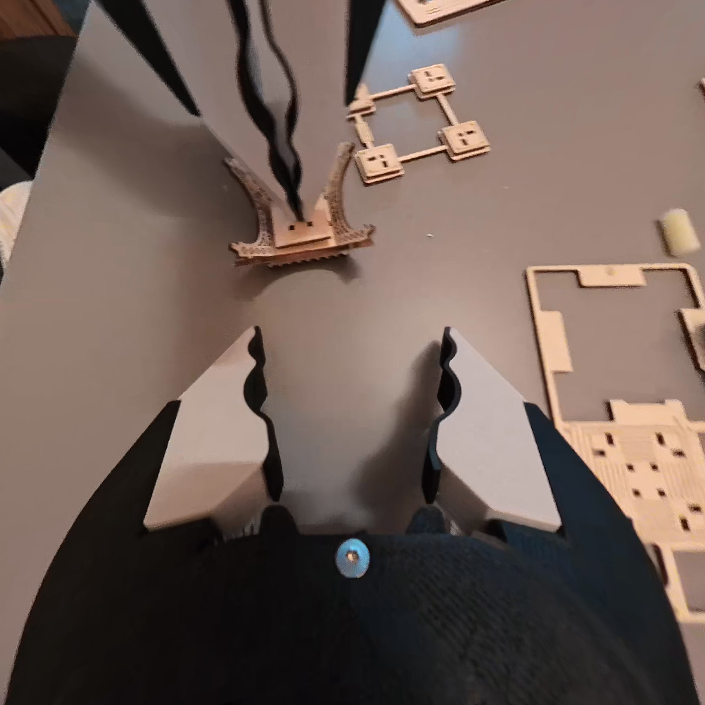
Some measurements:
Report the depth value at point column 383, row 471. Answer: 14.3 cm.
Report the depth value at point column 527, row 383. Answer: 15.2 cm.
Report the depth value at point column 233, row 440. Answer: 7.5 cm.
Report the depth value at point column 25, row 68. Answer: 27.2 cm.
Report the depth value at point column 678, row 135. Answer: 19.3 cm.
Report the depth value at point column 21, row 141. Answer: 29.5 cm.
